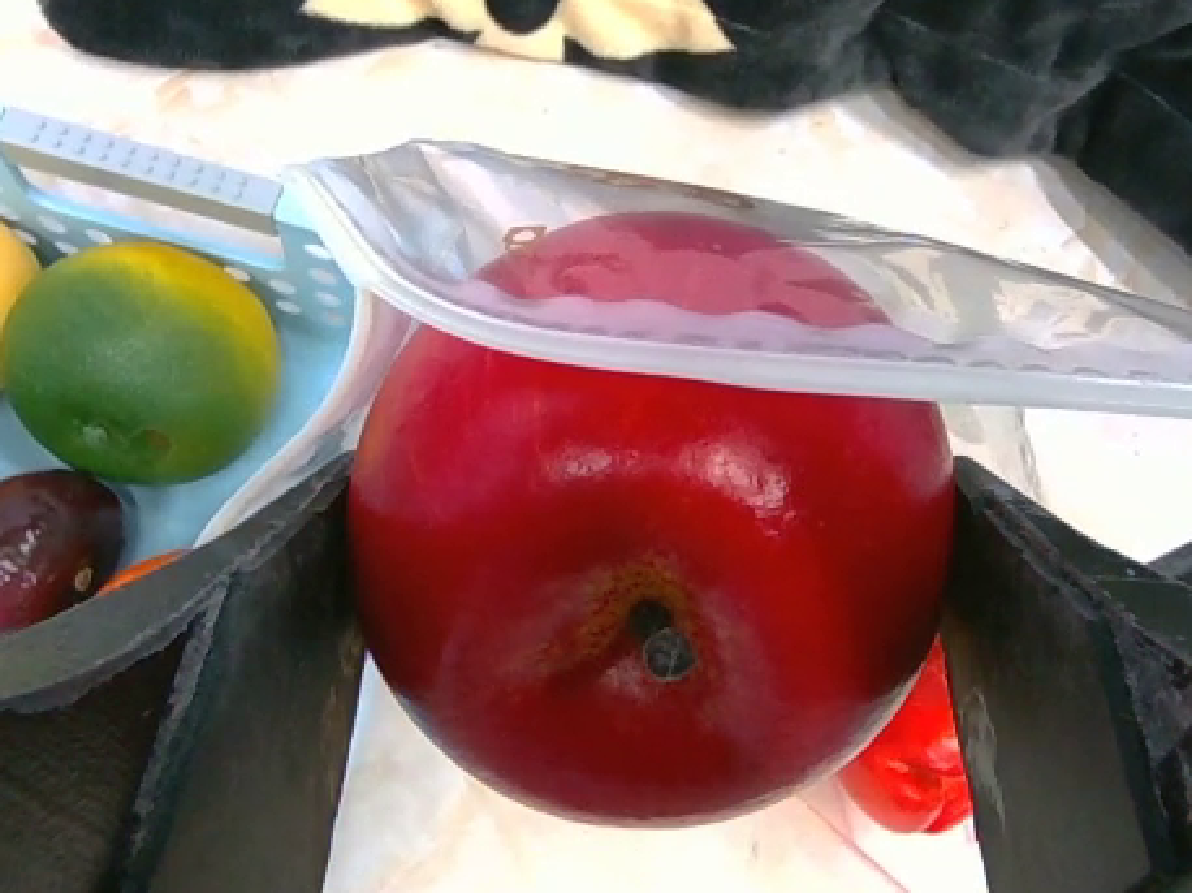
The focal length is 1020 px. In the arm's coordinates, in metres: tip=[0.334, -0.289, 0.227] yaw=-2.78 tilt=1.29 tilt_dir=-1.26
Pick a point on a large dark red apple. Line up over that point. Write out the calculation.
Large dark red apple: pixel (649, 597)
Spot straight below the gripper: (660, 483)
Gap right in the image ≈ -0.008 m
Gap up in the image ≈ -0.023 m
Image right, in the arm's axes = (cos(yaw), sin(yaw)) = (cos(-2.78), sin(-2.78)) = (-0.935, -0.354)
Image up, in the arm's axes = (-sin(yaw), cos(yaw)) = (0.354, -0.935)
Move = gap right × image right + gap up × image up = -0.008 × (-0.935, -0.354) + (-0.023) × (0.354, -0.935) = (-0.001, 0.024) m
Target = tip + move = (0.334, -0.289) + (-0.001, 0.024) = (0.333, -0.265) m
Distance to move = √((-0.001)² + 0.024²) = 0.024 m
Already lined up (within 0.02 m)? 0.024 ≥ 0.02, so no
